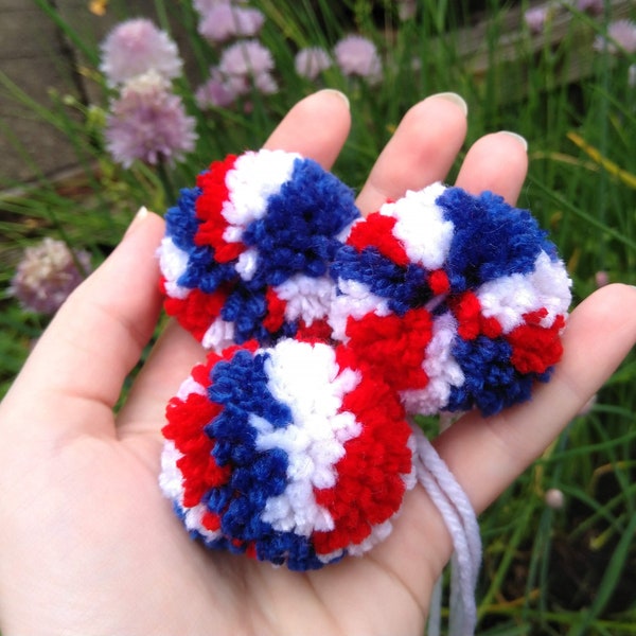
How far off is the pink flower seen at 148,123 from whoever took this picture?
around 12.3 inches
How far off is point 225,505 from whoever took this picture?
around 9.0 inches
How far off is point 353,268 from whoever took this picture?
around 9.4 inches
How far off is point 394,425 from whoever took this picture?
around 9.3 inches
